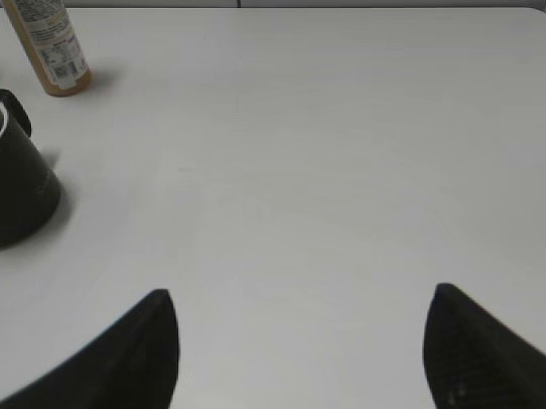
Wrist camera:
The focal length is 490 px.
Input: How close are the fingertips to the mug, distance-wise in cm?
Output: 33.0
